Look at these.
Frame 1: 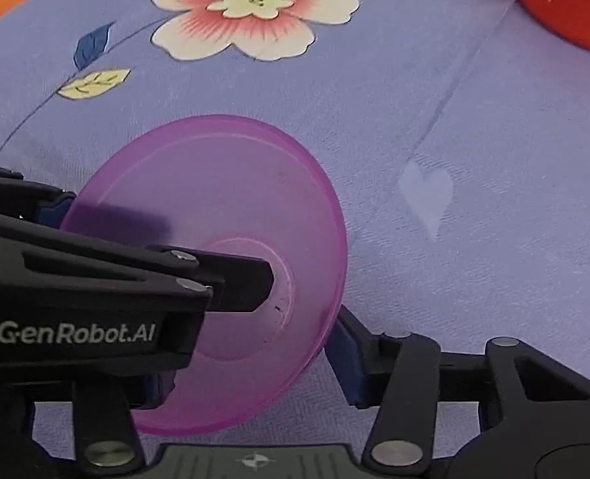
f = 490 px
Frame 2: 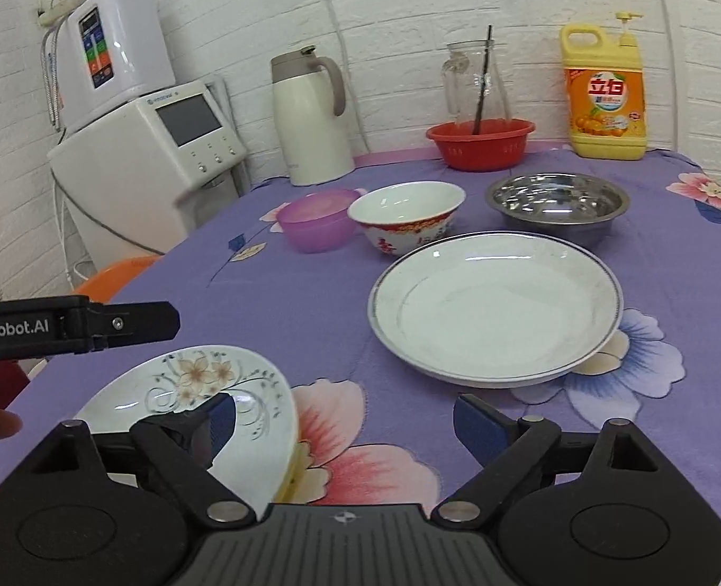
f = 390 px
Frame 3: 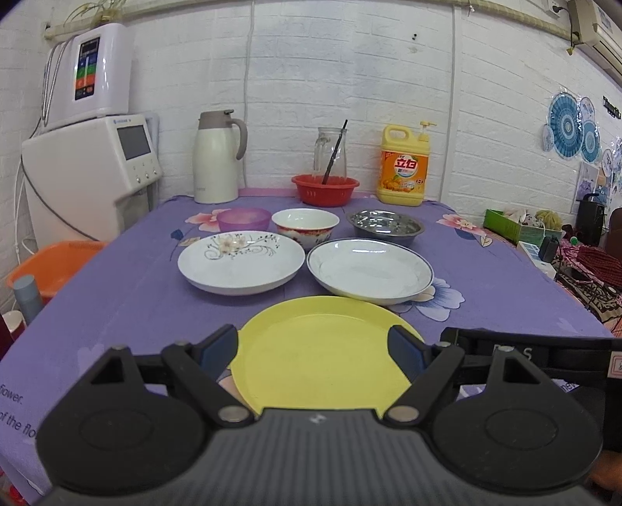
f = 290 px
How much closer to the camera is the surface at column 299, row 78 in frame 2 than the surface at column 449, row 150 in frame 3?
249 mm.
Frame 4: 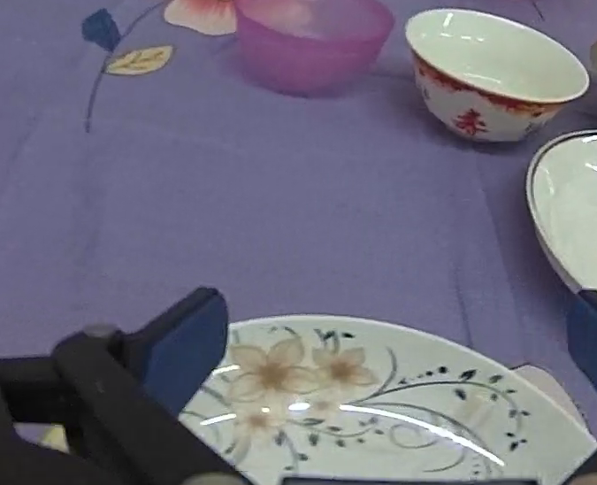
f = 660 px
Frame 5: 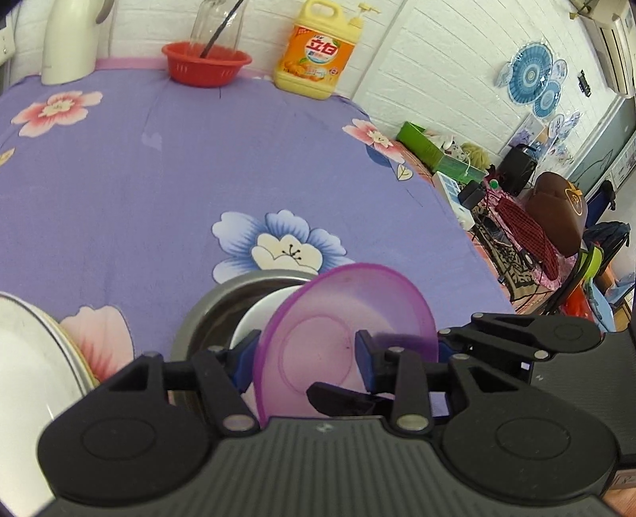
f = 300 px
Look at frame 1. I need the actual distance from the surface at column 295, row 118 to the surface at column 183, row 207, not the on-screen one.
Approximately 150 mm.
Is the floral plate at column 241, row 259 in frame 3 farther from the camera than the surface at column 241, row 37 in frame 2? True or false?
False.
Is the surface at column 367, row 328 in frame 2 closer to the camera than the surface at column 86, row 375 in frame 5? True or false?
False.
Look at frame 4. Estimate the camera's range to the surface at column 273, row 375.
Approximately 212 mm.
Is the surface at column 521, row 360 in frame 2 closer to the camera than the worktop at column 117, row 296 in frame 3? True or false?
True.
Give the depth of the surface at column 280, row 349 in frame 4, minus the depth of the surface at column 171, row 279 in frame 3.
-154 mm.
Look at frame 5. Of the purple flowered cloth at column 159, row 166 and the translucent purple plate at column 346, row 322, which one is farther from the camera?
The purple flowered cloth.
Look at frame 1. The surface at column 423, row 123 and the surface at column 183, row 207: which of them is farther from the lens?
The surface at column 423, row 123.
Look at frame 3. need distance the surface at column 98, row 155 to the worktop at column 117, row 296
Approximately 477 mm.
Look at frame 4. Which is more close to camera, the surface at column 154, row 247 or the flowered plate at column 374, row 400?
The flowered plate at column 374, row 400.
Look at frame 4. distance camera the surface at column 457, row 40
Approximately 393 mm.
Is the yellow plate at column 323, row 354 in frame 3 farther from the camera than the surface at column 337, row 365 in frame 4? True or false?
True.
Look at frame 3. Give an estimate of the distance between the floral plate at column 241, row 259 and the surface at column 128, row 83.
Approximately 683 mm.
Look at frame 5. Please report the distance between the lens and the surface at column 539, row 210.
Approximately 1022 mm.
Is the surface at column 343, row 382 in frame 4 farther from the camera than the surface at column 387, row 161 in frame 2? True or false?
False.
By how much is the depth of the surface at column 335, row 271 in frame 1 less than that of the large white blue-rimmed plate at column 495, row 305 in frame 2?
164 mm.
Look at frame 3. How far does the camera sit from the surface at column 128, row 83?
Approximately 580 mm.
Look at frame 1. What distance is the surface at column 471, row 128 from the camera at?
Approximately 267 mm.
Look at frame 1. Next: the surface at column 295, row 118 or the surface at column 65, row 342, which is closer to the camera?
The surface at column 65, row 342.
